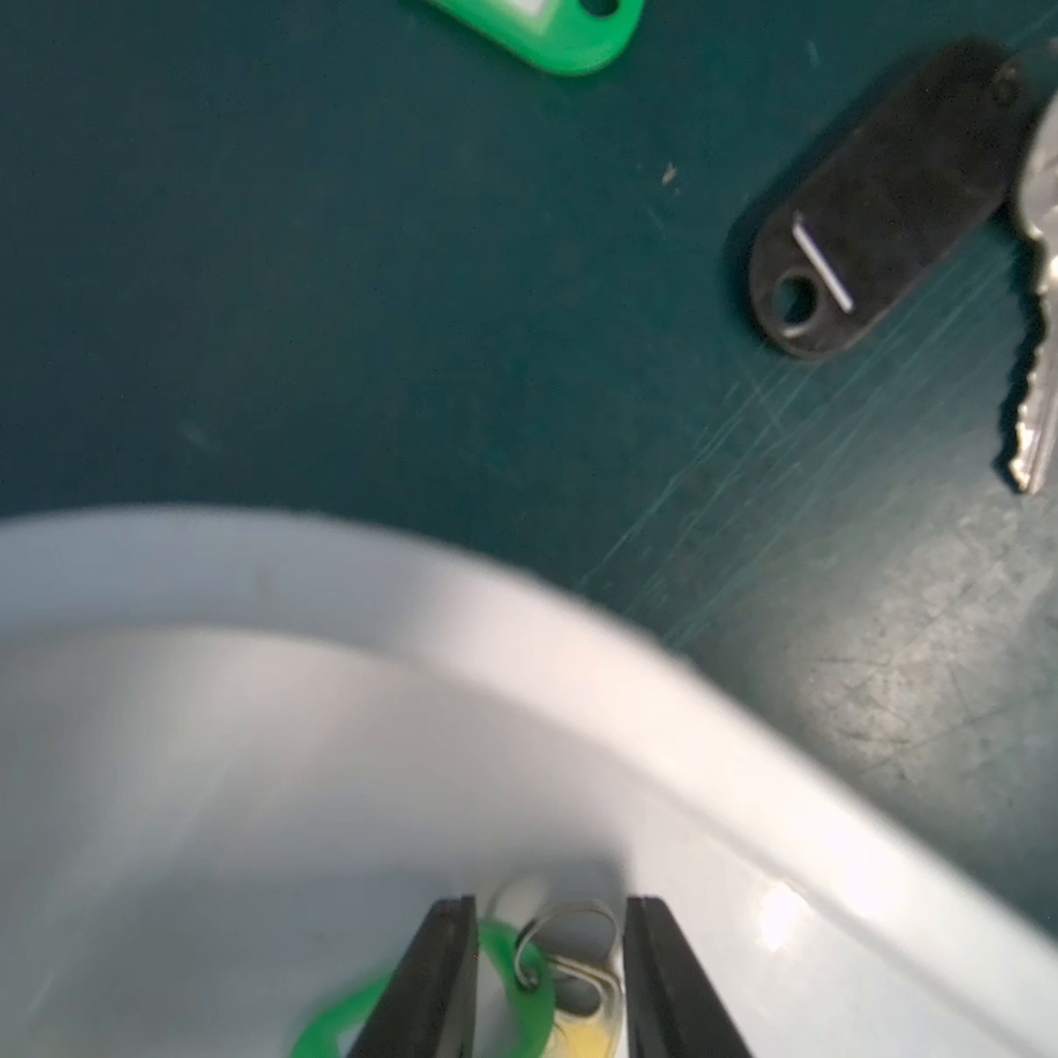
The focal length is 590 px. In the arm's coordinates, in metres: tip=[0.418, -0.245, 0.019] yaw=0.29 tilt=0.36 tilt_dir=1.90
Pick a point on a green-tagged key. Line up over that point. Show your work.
Green-tagged key: pixel (565, 34)
Going straight down, the gripper lands at: (553, 898)
Error right in the picture ≈ 0.003 m
Error up in the picture ≈ 0.118 m
Picture right, in the arm's axes = (cos(yaw), sin(yaw)) = (cos(0.29), sin(0.29)) = (0.958, 0.286)
Picture up, in the arm's axes = (-sin(yaw), cos(yaw)) = (-0.286, 0.958)
Move = error right * picture right + error up * picture up = 0.003 * (0.958, 0.286) + 0.118 * (-0.286, 0.958) = (-0.031, 0.114) m
Goal = tip + move = (0.418, -0.245) + (-0.031, 0.114) = (0.387, -0.131) m
Length of the move = sqrt((-0.031)^2 + 0.114^2) = 0.118 m
Lined up already (within 0.02 m)? 0.118 >= 0.02, so no
